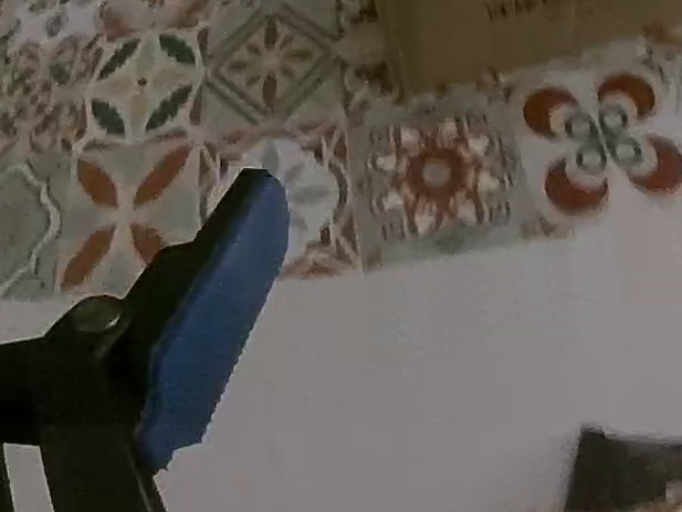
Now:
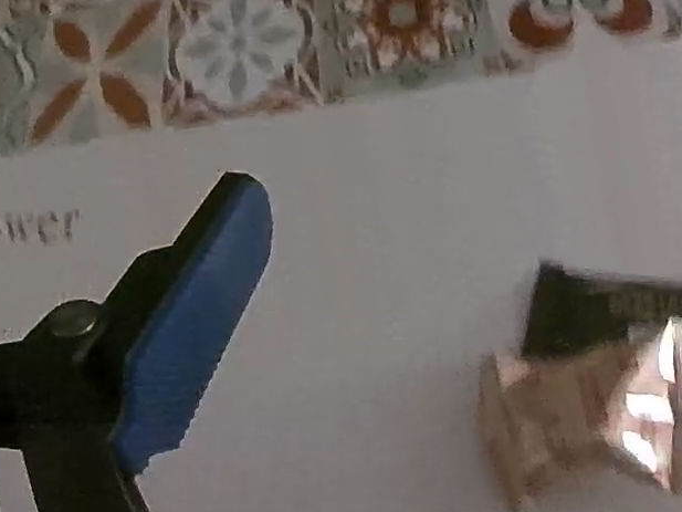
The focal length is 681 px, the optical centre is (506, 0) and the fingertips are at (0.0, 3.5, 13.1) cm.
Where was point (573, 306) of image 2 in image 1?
[614, 469]
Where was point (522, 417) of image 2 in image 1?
out of view
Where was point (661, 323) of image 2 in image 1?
out of view
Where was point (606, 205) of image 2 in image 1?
[643, 369]
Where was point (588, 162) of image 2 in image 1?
[625, 327]
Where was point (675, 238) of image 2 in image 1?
out of view
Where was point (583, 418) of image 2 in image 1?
out of view
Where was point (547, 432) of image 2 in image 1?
out of view
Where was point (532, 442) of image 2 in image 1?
out of view
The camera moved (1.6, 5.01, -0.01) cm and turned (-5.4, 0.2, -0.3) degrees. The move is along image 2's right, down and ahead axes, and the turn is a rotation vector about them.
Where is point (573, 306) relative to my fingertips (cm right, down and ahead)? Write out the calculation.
Match in image 1: (614, 469)
Lens distortion: too large to triangulate
Depth ≈ 24.6 cm
Right of the camera ≈ 2.6 cm
Down from the camera ≈ 11.9 cm
From the fingertips = (right, down, depth) − fingertips = (2.6, 11.9, 24.6) − (0.0, 3.5, 13.1) = (2.6, 8.4, 11.5) cm
If I closed now, would that point be between the fingertips? no
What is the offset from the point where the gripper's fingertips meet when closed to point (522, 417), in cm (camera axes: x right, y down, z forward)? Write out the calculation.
Match in image 1: out of view, so can't triangulate
Depth ≈ 20.6 cm
Right of the camera ≈ 0.6 cm
Down from the camera ≈ 14.6 cm
From the fingertips = (right, down, depth) − fingertips = (0.6, 14.6, 20.6) − (0.0, 3.5, 13.1) = (0.6, 11.1, 7.5) cm
If I closed now, would that point be between the fingertips? no
